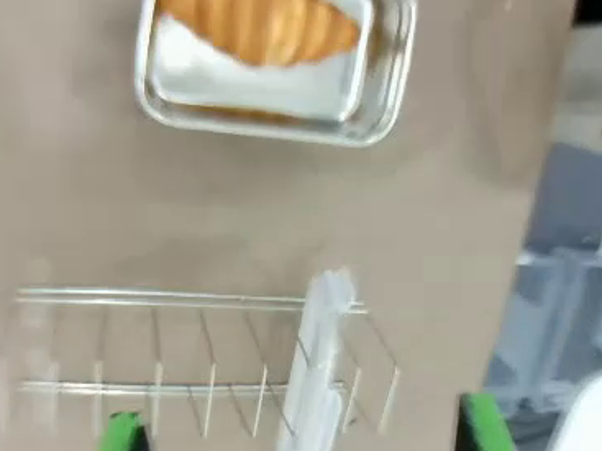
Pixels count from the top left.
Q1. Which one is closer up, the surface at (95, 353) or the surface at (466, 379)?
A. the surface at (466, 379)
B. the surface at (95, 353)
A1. B. the surface at (95, 353)

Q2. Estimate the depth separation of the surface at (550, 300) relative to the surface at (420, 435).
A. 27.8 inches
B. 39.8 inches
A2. B. 39.8 inches

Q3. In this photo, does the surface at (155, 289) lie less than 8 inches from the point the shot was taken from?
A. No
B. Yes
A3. A. No

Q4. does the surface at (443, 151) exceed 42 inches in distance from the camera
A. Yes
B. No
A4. B. No

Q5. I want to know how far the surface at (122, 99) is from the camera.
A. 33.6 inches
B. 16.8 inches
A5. B. 16.8 inches

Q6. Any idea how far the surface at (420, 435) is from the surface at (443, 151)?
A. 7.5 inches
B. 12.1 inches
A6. B. 12.1 inches

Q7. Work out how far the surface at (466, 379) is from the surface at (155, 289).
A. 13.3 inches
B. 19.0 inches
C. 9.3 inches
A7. A. 13.3 inches

